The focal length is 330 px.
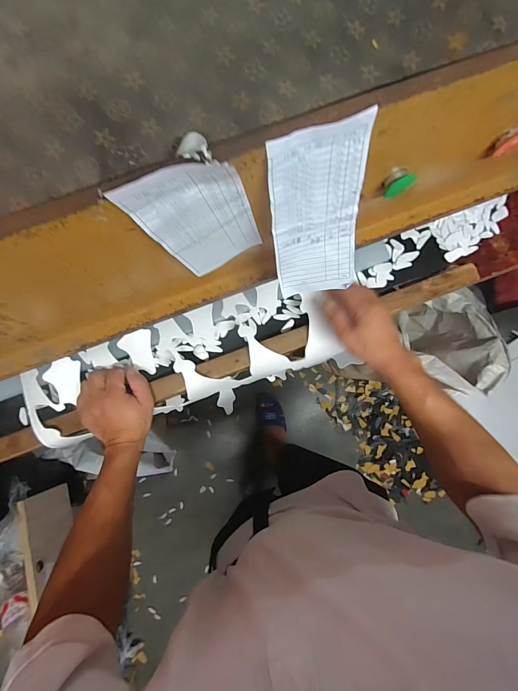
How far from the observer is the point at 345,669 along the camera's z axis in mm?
205

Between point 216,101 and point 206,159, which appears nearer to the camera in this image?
point 206,159

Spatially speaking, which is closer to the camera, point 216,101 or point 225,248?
point 216,101

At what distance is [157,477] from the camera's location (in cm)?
140.1

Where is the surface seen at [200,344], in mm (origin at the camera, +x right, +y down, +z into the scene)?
(-100, -1, 567)

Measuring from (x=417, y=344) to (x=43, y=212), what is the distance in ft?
3.835

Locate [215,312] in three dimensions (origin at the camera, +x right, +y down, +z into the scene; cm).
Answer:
(-7.2, -5.4, 55.1)

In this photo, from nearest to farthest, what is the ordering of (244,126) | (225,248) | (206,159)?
(206,159), (244,126), (225,248)

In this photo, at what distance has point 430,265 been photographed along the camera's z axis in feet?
1.918

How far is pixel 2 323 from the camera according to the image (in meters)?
0.390

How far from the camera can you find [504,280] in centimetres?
144.5

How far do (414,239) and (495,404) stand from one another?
1.361m

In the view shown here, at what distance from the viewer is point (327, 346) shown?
588 millimetres

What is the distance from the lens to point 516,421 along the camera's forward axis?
4.997 ft

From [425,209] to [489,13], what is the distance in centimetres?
25.1

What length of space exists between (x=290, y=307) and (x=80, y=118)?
1.258 ft

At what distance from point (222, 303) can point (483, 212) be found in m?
0.508

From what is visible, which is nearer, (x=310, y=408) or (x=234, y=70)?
(x=234, y=70)

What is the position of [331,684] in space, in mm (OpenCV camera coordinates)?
(43, 202, 198)

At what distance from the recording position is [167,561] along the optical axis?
1.335m

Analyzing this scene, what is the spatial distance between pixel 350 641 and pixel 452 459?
0.251 metres

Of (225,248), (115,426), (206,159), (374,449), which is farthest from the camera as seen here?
(374,449)

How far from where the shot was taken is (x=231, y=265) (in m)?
0.486
